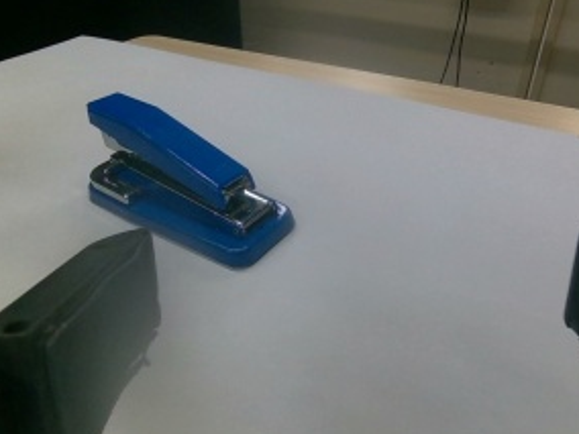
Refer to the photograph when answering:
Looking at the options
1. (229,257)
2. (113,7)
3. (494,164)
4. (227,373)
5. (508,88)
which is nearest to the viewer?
(227,373)

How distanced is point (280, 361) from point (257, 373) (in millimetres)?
10

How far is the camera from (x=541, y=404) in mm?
157

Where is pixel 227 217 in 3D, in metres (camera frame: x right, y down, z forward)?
(-0.031, 0.000, 0.231)

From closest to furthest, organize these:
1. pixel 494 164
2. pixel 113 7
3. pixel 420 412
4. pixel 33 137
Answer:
pixel 420 412 → pixel 494 164 → pixel 33 137 → pixel 113 7

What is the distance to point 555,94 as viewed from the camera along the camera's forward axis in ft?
4.153

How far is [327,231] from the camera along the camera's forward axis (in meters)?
0.246

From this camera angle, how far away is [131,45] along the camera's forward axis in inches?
21.50

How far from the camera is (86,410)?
68 millimetres

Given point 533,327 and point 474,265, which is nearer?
point 533,327

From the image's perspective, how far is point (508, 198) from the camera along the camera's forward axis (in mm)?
257

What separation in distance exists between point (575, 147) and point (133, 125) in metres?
0.291

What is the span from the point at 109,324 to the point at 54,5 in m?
0.988

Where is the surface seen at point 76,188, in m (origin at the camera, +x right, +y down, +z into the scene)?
(-0.139, -0.019, 0.300)

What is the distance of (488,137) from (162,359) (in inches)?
10.44

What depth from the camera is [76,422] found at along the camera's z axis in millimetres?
65

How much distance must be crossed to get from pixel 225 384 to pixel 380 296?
7.9cm

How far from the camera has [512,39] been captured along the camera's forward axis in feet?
4.071

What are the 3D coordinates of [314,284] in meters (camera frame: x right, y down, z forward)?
(0.013, 0.033, 0.215)

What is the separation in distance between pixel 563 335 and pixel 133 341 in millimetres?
176

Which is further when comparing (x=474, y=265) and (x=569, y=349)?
(x=474, y=265)

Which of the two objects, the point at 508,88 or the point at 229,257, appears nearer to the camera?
the point at 229,257

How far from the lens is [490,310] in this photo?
19.3cm
